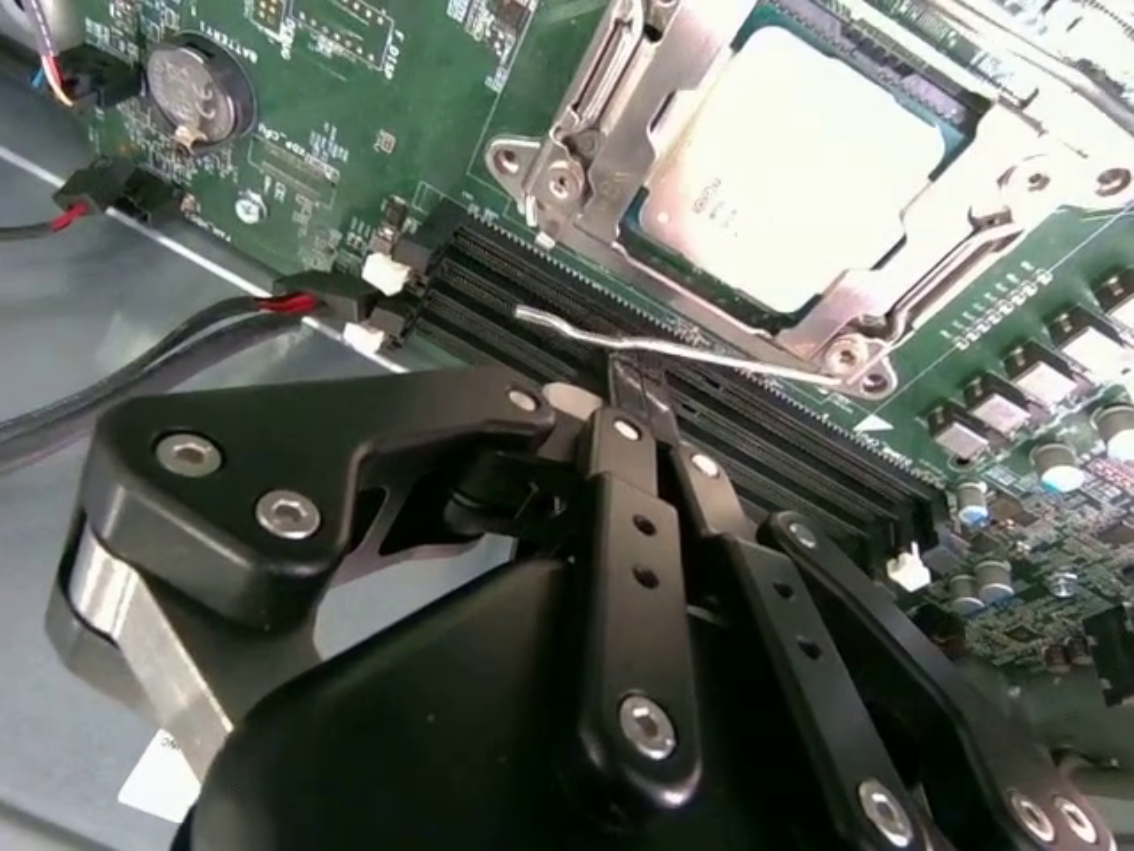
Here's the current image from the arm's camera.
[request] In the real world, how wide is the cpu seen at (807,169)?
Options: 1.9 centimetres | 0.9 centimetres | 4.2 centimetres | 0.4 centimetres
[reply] 4.2 centimetres
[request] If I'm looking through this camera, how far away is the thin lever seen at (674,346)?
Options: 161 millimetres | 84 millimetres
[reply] 161 millimetres
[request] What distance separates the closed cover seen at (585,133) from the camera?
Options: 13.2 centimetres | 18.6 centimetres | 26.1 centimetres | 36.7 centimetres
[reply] 13.2 centimetres
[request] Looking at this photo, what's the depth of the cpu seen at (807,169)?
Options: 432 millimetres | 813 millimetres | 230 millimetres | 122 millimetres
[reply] 122 millimetres
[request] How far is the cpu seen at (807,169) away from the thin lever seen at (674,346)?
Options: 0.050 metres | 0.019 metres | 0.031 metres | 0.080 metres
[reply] 0.050 metres
